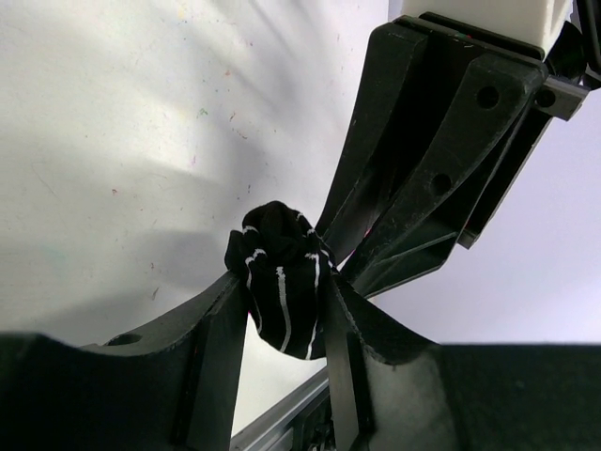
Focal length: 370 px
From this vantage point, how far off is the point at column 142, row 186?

Close to 17.7 centimeters.

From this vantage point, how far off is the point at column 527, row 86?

Close to 11.3 centimeters.

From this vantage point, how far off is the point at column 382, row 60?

Close to 14.0 centimeters.

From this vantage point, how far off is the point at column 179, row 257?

Close to 20.4 centimeters.

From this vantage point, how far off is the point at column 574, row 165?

Close to 61.4 centimeters.

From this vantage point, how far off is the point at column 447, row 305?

Close to 67.2 centimeters.

